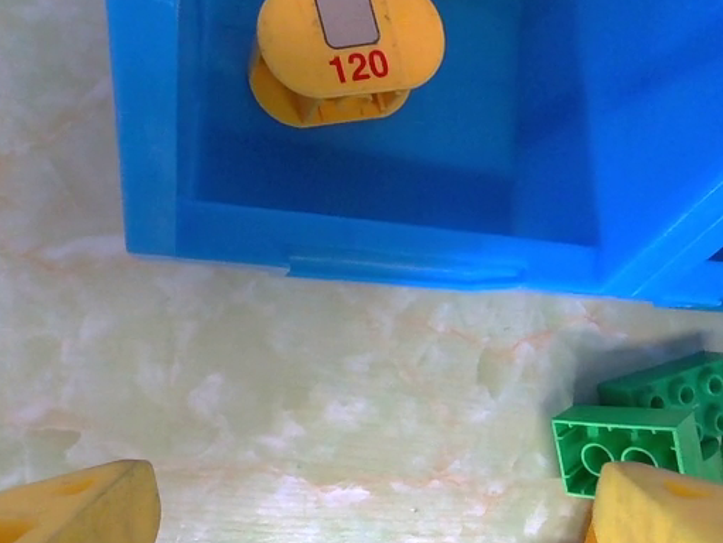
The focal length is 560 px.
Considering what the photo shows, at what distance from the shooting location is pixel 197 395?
191 mm

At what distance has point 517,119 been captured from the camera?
0.730ft

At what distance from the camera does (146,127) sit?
11.2 centimetres

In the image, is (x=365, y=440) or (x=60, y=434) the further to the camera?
(x=365, y=440)

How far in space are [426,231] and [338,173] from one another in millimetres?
61

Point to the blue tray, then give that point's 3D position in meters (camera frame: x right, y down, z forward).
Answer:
[341, 242], at (-0.005, -0.008, 0.153)

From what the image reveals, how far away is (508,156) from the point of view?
0.224 meters

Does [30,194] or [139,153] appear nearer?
[139,153]

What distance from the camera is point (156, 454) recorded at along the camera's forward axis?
186 mm

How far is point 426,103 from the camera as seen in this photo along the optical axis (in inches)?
8.72

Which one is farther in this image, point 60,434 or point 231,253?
point 60,434

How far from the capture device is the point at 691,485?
7.9 cm

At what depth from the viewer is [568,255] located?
0.173 metres

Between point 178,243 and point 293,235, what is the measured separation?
2.9cm

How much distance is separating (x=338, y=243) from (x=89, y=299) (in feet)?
0.297

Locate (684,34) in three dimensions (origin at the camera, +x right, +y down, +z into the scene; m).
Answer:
(0.086, -0.064, 0.147)

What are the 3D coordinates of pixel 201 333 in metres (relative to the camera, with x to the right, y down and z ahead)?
(-0.055, 0.021, 0.193)

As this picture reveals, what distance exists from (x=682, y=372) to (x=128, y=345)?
0.716ft
